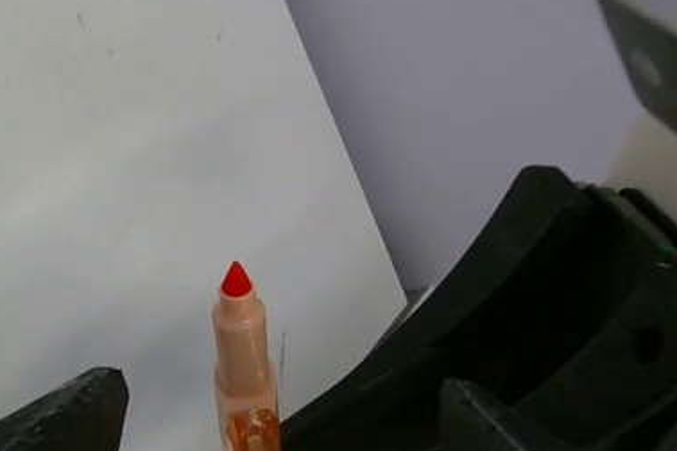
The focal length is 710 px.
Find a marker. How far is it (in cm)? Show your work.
Pixel: (246, 412)
Endpoints: (218, 407), (277, 403)
Size in pixels = sqrt((277 - 218)^2 + (407 - 403)^2) = 59 px
Physical size ≈ 1.3 cm
Distance = focal length * physical size / size in pixels = 710 * 1.3 / 59 = 15.6 cm
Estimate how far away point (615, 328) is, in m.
0.155
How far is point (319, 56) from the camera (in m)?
0.757
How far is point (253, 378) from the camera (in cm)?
15.3
